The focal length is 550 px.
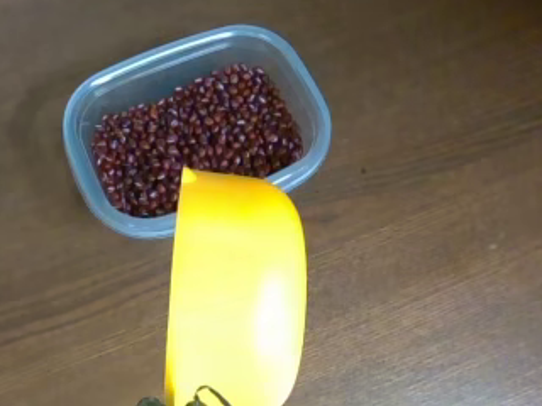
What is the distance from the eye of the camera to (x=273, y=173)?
0.368 metres

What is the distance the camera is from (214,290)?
0.328 ft

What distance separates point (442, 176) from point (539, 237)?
80 mm

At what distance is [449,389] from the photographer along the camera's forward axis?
1.259 ft

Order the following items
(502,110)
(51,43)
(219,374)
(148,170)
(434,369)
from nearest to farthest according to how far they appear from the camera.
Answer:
(219,374) < (148,170) < (434,369) < (51,43) < (502,110)

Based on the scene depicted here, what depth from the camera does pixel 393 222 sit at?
0.420 meters

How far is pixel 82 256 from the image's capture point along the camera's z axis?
373 mm

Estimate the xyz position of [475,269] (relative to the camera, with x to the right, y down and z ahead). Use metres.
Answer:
(0.142, 0.048, 0.417)

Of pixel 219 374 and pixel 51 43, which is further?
pixel 51 43

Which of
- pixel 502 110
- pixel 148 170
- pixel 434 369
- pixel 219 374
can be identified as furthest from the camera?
pixel 502 110

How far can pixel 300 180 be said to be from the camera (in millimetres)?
343

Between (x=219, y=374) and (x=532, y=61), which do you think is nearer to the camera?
(x=219, y=374)

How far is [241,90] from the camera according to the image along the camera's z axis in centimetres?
38.7

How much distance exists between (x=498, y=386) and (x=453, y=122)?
19.7cm

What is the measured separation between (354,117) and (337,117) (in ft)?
0.043

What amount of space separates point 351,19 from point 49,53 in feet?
0.822

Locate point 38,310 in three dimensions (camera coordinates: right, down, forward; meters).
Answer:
(-0.159, 0.074, 0.355)

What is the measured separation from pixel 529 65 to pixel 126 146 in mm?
336

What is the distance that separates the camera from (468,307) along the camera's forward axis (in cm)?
40.6

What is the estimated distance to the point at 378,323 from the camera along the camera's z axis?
0.391 metres

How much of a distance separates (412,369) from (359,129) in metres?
0.181

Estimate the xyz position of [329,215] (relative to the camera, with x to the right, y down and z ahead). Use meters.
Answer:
(0.041, 0.010, 0.414)

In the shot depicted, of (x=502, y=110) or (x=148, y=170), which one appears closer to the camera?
(x=148, y=170)
